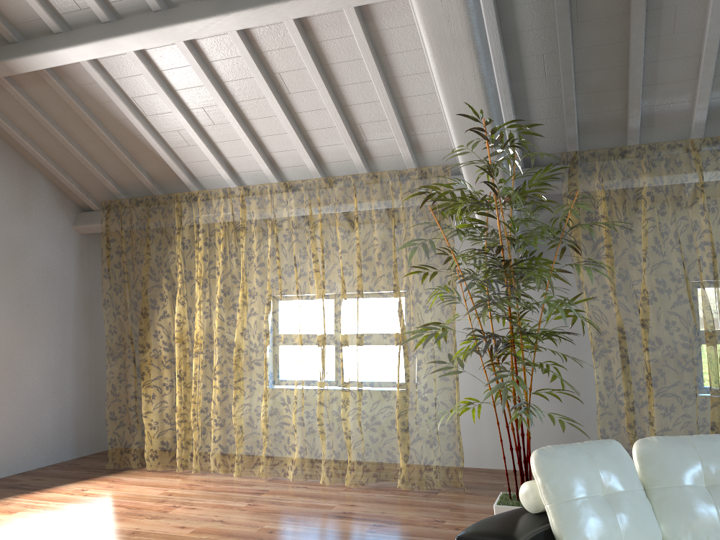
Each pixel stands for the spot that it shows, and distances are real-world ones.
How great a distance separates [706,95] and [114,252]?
15.0m

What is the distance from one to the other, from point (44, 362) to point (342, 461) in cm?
785

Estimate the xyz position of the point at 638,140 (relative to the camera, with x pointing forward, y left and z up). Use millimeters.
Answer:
(4709, -2058, 957)

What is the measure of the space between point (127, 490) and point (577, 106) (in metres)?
4.57

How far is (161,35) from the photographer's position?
422 cm

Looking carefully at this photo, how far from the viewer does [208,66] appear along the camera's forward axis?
4753mm

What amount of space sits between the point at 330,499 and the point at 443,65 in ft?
10.4

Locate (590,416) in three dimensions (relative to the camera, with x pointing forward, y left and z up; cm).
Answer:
(542, -196, -125)

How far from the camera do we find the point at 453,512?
4373 mm

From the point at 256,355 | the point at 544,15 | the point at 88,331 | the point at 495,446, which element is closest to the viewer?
the point at 544,15

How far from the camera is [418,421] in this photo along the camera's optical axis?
12.1 meters

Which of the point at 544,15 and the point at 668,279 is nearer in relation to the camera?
the point at 544,15

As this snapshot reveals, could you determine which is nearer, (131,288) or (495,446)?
(495,446)

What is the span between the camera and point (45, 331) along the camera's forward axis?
6.22m

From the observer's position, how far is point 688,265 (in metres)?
9.91

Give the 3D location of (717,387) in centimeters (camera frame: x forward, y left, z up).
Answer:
(1673, -940, -308)

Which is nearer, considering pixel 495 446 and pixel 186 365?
pixel 495 446

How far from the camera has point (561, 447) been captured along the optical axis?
2.59 metres

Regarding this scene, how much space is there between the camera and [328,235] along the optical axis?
14.1m

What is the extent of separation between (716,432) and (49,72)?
13.5 meters

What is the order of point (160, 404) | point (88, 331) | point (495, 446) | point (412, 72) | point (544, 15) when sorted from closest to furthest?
point (544, 15), point (412, 72), point (495, 446), point (88, 331), point (160, 404)

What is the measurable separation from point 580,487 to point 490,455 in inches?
131

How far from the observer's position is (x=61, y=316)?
642cm
